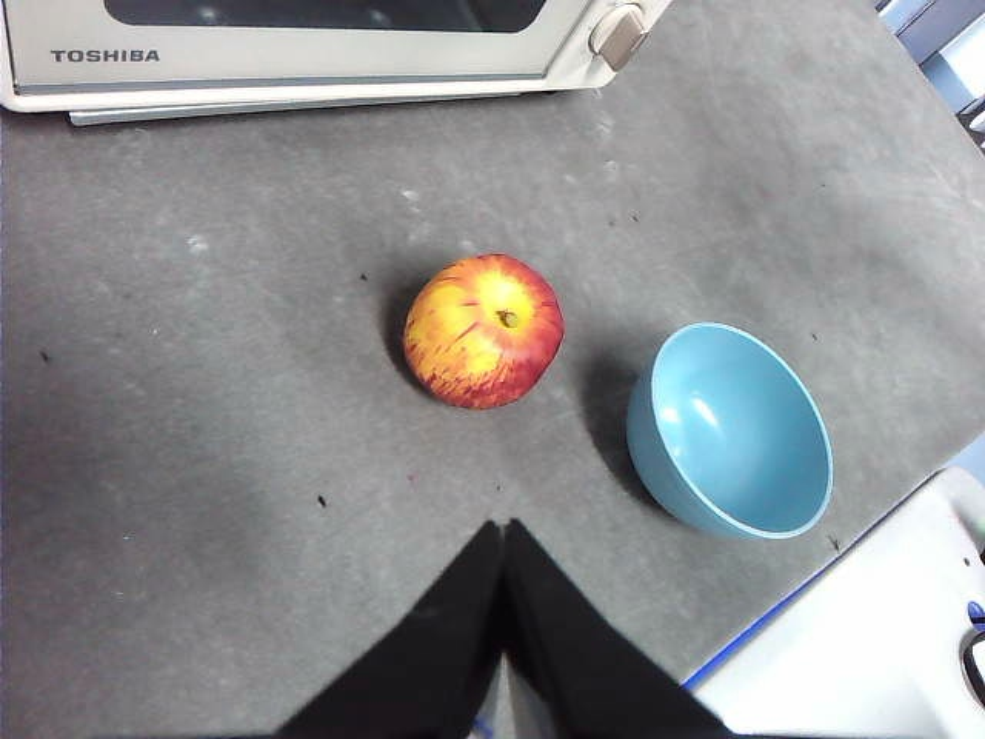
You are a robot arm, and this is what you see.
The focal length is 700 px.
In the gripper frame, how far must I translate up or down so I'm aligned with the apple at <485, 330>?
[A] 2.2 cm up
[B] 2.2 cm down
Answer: [B]
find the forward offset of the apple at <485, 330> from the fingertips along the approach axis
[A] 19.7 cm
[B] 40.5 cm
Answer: [A]
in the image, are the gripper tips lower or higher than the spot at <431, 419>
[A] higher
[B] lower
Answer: [B]
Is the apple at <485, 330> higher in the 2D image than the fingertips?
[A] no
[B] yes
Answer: [B]
